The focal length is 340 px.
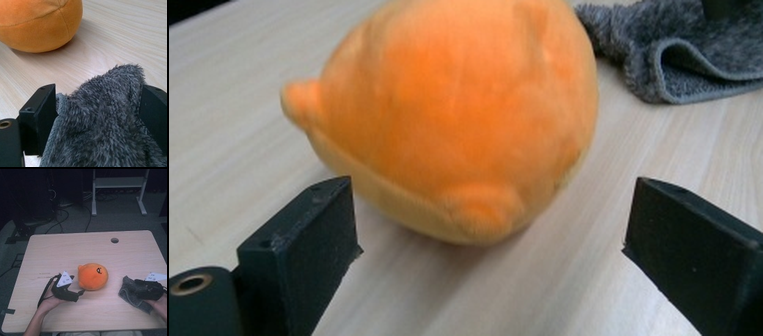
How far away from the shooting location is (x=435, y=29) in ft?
0.374

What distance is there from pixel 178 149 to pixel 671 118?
0.346 m

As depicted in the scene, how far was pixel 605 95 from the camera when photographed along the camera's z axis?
10.03 inches

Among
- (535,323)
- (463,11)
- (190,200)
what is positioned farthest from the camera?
(190,200)

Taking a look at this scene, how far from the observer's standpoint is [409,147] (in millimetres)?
121

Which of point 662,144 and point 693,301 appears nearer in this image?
point 693,301

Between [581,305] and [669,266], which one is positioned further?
[581,305]

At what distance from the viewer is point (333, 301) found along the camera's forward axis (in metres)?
0.164

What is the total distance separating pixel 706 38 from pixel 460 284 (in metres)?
0.246

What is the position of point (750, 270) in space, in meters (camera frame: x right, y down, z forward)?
(0.053, 0.019, 0.064)

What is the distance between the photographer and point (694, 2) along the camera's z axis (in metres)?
0.248

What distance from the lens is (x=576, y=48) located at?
134 millimetres

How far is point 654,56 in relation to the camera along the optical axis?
9.09 inches

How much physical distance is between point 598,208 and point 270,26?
1.184 ft

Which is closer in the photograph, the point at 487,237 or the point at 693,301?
the point at 693,301

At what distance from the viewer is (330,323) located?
0.517 ft

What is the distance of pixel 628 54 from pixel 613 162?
0.090 m

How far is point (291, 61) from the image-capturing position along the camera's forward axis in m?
0.304

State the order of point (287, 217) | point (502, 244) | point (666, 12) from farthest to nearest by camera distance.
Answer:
point (666, 12)
point (502, 244)
point (287, 217)

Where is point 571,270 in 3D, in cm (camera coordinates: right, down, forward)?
(5.3, 5.1, 16.9)

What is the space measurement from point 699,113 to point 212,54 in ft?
1.369

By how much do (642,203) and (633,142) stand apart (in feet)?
0.478

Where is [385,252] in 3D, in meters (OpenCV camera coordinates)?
(-0.043, 0.045, 0.180)
